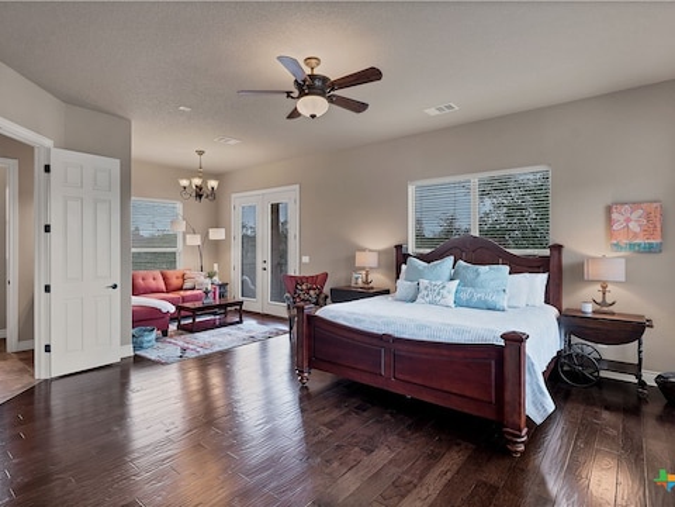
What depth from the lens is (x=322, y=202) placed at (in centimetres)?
669

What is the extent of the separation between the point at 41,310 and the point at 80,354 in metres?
0.62

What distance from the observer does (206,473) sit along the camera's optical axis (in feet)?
7.46

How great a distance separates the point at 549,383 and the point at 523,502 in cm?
220

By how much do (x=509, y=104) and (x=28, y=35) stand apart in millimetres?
4532

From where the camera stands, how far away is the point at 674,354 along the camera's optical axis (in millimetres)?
3906

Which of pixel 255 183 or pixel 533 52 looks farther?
pixel 255 183

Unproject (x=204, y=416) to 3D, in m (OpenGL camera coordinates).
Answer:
(-1.07, -1.30, -3.06)

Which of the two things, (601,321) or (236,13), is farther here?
(601,321)

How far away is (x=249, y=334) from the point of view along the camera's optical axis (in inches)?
229

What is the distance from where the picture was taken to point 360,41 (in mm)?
2992

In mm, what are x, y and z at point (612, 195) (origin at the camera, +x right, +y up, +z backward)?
(2815, 601, -4182)

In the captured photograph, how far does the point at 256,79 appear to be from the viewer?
11.9ft

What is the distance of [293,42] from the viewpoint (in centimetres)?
298

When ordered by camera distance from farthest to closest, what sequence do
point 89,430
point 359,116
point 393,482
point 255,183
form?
point 255,183 > point 359,116 > point 89,430 > point 393,482

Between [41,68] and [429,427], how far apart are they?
14.5ft

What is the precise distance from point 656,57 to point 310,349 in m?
3.95

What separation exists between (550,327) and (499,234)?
1559 mm

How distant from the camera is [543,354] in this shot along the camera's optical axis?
10.6ft

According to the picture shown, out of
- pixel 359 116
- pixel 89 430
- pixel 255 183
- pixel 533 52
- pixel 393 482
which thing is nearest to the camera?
pixel 393 482

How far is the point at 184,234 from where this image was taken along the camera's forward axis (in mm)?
7907

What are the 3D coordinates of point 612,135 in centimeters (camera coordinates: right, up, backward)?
(281, 121, -417)
